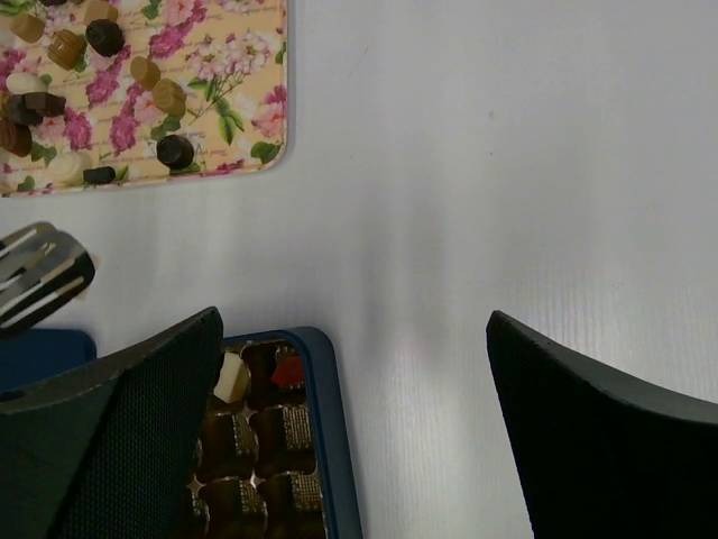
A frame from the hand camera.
> Tell me the distance between the box @ 327,427 and the tray @ 226,67. A rough figure will do. Tell me briefly.
A string stretched from the box @ 327,427 to the tray @ 226,67 would measure 29 cm.
> Give me the range from the camera to point 532,408. A rough figure will do. Tell me briefly.
Point 532,408 has a depth from the camera of 11 cm.
> the camera and the tray @ 226,67 more than 46 cm apart?
no
> how about point 402,487, is it farther than 20 cm from the camera
yes
